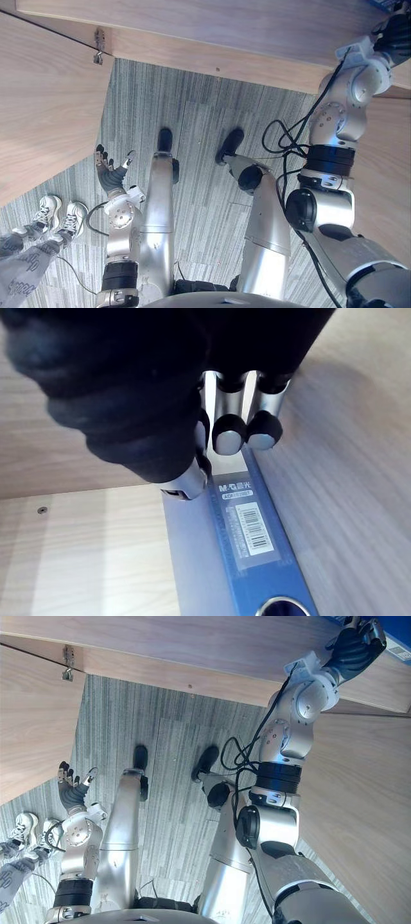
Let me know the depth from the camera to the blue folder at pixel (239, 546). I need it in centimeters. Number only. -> 12.2
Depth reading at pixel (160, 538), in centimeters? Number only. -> 33.9
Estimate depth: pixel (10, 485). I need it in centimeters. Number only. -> 30.3
